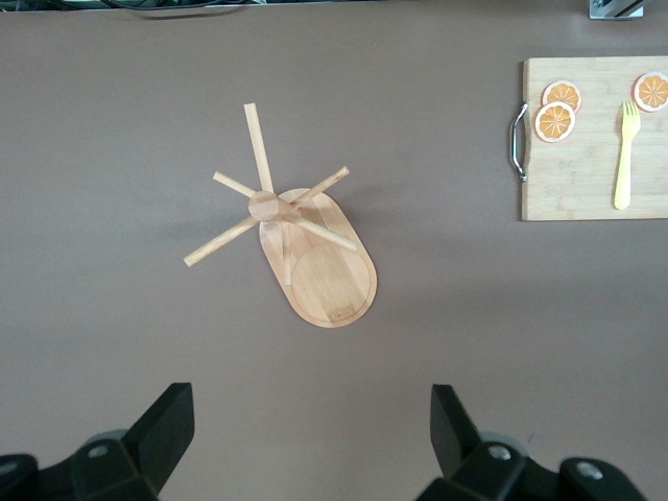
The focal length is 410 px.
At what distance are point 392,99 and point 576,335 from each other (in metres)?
0.47

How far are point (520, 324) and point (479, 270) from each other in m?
0.11

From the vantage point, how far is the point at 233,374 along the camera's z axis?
63.0cm

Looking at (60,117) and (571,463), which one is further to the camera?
(60,117)

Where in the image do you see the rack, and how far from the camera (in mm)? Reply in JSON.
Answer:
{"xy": [304, 245], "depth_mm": 608}

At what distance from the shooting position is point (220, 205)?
1.995 ft

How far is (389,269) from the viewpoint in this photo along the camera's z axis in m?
0.62

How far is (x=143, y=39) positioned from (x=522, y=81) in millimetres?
565

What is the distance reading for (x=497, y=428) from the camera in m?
0.65

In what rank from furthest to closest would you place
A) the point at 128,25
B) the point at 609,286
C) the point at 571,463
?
the point at 609,286
the point at 128,25
the point at 571,463

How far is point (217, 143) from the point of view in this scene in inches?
23.65

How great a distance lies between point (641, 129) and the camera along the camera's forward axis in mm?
600

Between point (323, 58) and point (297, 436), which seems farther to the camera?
point (297, 436)

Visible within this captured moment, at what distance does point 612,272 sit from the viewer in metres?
0.63

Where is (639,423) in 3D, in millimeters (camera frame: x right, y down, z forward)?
(492, 274, 653)

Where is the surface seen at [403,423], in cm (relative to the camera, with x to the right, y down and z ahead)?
(10.6, 26.8, 64.3)

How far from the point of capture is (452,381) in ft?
2.10

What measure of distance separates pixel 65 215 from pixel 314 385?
458 mm
